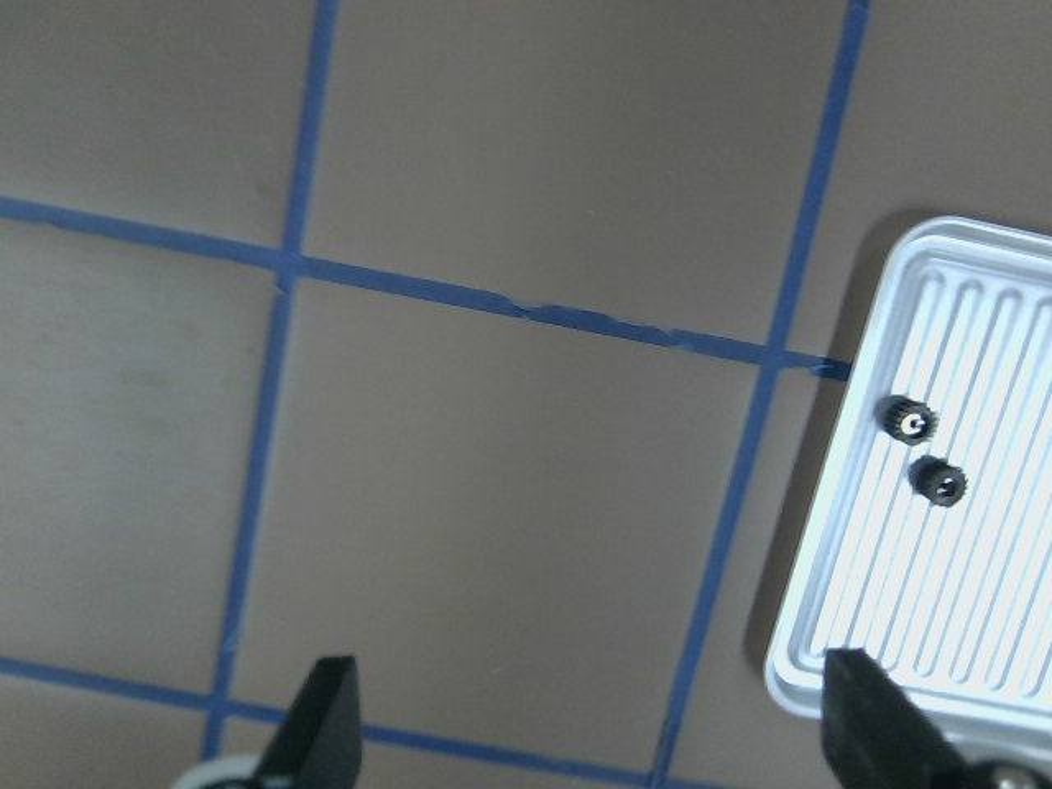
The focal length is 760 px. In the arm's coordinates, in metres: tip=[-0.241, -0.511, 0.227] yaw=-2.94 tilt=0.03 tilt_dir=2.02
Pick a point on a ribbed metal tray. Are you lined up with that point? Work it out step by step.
Ribbed metal tray: pixel (878, 567)
Going straight down, the gripper lands at: (551, 448)
Error right in the image ≈ 0.167 m
Error up in the image ≈ -0.066 m
Image right, in the arm's axes = (cos(yaw), sin(yaw)) = (cos(-2.94), sin(-2.94)) = (-0.980, -0.200)
Image up, in the arm's axes = (-sin(yaw), cos(yaw)) = (0.200, -0.980)
Move = error right × image right + error up × image up = 0.167 × (-0.980, -0.200) + (-0.066) × (0.200, -0.980) = (-0.177, 0.031) m
Goal = tip + move = (-0.241, -0.511) + (-0.177, 0.031) = (-0.418, -0.480) m
Distance to move = √((-0.177)² + 0.031²) = 0.180 m
Lined up (within 0.02 m)? 0.180 ≥ 0.02, so no
